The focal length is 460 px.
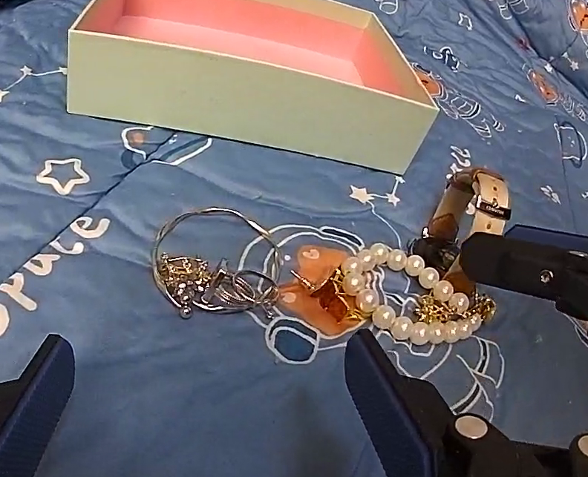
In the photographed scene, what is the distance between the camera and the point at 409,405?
3.42 inches

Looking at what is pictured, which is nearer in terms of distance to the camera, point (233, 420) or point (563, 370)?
point (233, 420)

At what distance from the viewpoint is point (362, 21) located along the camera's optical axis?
13.28 inches

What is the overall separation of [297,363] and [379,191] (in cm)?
12.3

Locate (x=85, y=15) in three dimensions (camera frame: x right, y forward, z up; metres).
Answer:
(-0.104, 0.195, 0.116)

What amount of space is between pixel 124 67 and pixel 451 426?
20.3cm

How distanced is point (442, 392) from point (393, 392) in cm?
8.7

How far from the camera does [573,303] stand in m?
0.128

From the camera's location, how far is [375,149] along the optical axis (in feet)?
0.832

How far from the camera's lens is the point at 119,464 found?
11.1cm

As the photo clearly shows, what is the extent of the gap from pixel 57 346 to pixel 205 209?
0.354ft

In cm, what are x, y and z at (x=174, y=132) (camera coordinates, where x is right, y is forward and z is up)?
(-6.2, 22.9, 5.6)

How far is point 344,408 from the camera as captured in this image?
0.150m

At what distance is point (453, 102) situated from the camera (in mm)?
375

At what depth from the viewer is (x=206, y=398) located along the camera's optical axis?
0.446 ft

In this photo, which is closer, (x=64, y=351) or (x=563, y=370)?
(x=64, y=351)

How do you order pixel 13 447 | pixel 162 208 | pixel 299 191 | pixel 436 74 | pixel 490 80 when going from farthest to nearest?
pixel 490 80, pixel 436 74, pixel 299 191, pixel 162 208, pixel 13 447

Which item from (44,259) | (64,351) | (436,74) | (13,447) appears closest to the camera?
(13,447)

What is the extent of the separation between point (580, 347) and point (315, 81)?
8.25 inches

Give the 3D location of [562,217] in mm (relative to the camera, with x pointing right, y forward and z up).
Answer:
(213, 314, 13)

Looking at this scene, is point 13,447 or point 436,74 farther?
point 436,74

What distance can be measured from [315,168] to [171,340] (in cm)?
13.1

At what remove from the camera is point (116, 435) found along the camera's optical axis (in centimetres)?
11.6
